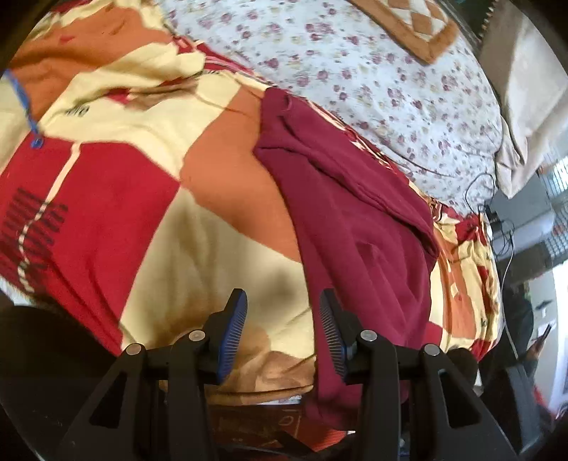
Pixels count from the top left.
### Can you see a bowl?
Nope.

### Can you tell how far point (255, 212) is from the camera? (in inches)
Approximately 7.9 in.

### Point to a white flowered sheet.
(372, 81)

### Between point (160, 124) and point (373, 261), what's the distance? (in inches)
Approximately 10.6 in.

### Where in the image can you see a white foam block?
No white foam block in this image.

